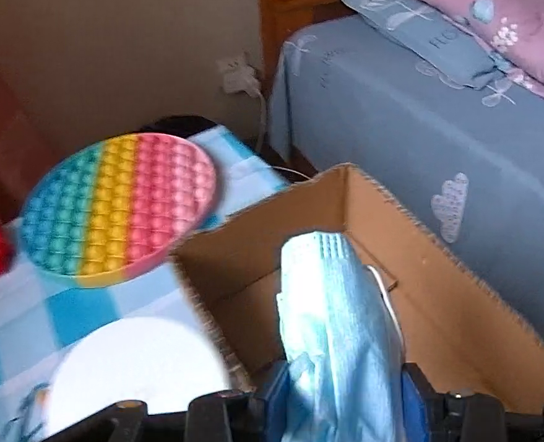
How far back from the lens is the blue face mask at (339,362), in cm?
About 12.9 centimeters from the camera.
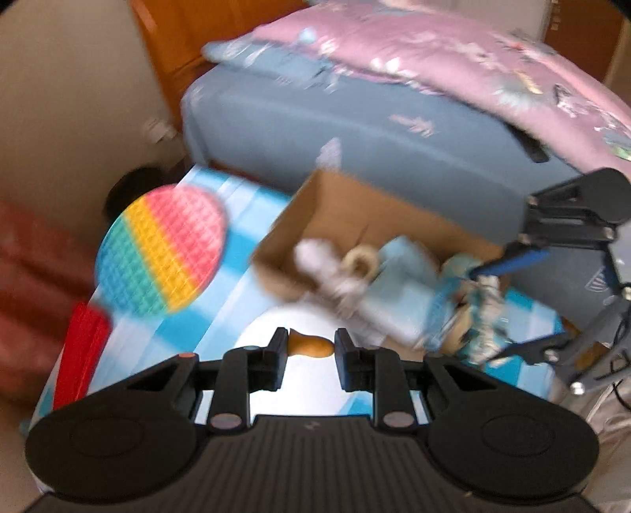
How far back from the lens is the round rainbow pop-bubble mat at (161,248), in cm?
About 34.1 centimeters from the camera.
